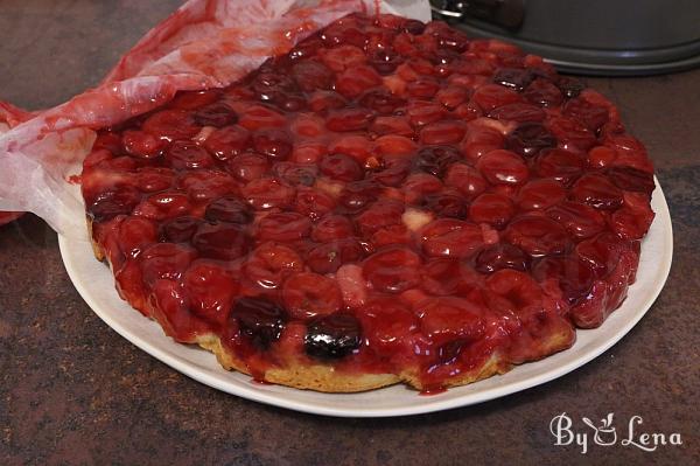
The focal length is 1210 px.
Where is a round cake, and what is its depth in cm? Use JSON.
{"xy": [376, 210], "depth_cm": 59.3}
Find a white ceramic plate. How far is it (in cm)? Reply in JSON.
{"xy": [390, 396], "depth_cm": 54.8}
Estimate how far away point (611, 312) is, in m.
0.586
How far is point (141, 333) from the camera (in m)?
0.572
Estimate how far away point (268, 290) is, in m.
0.553
